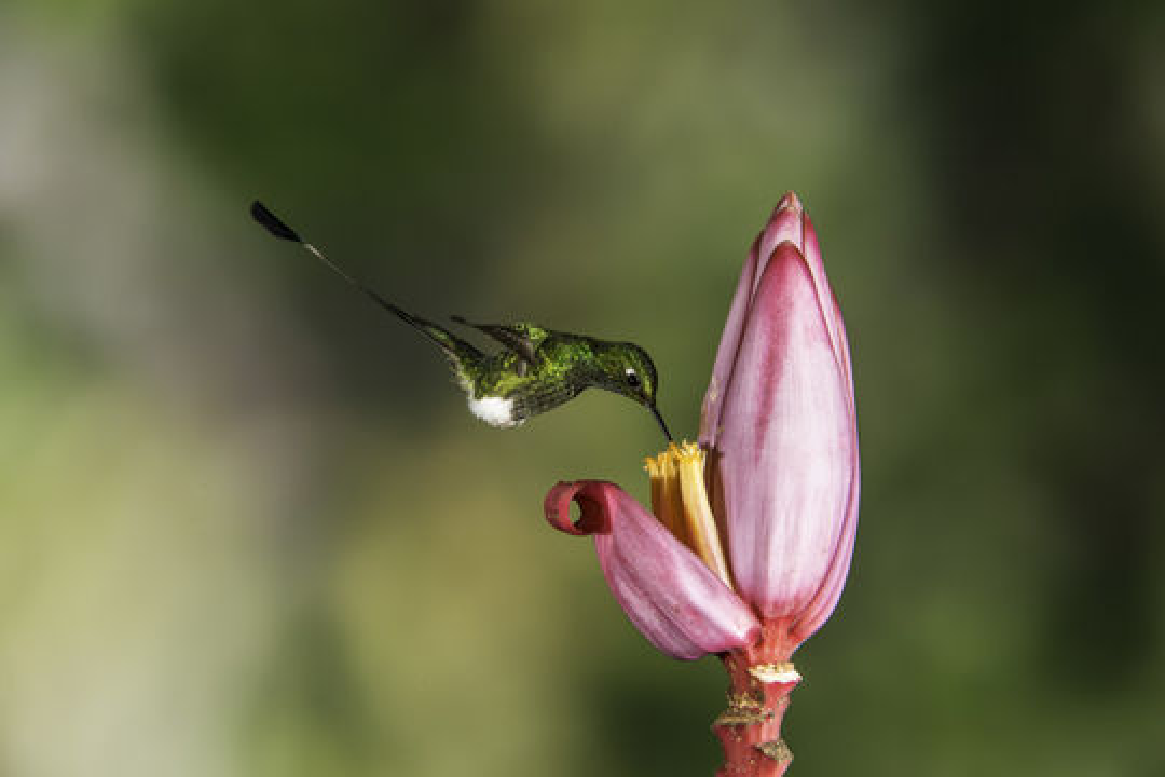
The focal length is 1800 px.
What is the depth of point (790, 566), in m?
0.353
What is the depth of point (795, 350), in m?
0.353
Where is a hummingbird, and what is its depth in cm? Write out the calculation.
Position in the image: (518, 357)
Edges: (251, 214), (669, 434)
Span in the image = sqrt((669 - 251)^2 + (434 - 214)^2) = 472 px
Actual span: about 11.0 cm
Depth = focal length * actual span / span in the image = 1800 * 11.0 / 472 = 41.9 cm
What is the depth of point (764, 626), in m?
0.354
